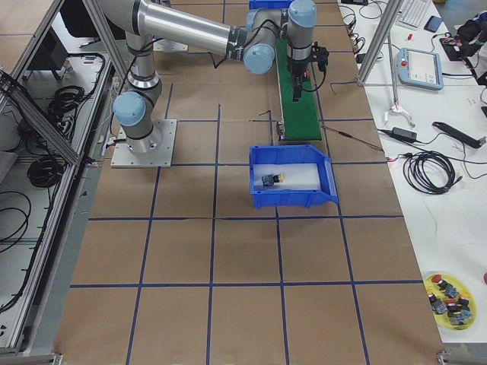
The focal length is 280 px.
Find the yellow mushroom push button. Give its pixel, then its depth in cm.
(268, 180), 107.9 cm
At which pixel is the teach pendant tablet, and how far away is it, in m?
(415, 68), 1.522 m
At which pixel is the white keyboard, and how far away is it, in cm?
(415, 15), 177.1 cm
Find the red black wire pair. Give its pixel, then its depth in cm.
(343, 134), 125.1 cm
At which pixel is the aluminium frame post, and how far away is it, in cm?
(390, 14), 109.9 cm
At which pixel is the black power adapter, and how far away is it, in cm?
(398, 133), 132.7 cm
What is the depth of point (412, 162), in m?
1.25
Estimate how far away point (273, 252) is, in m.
1.00
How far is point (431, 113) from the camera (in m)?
1.41
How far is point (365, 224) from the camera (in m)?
1.04
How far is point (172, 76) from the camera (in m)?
1.45
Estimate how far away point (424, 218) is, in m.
1.13
